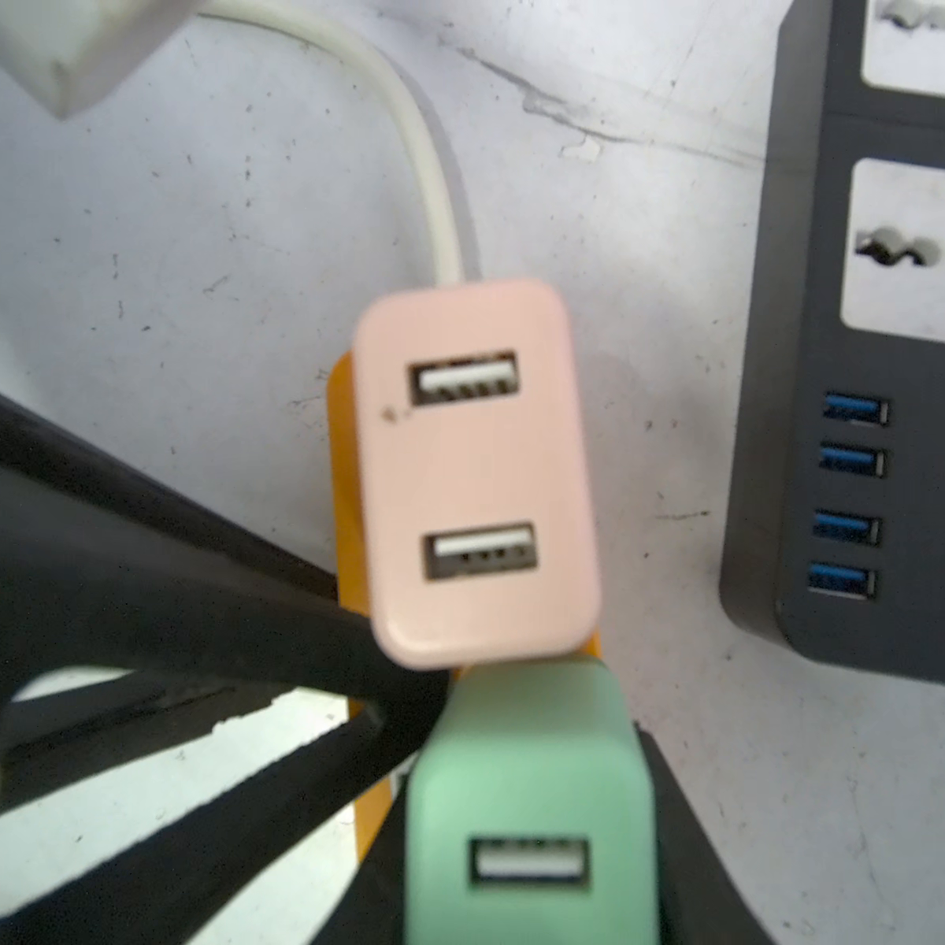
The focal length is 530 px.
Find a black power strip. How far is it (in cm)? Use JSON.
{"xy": [881, 556], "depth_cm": 10.1}
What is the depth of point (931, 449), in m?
0.103
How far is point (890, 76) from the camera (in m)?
0.111
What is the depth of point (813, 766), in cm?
12.6
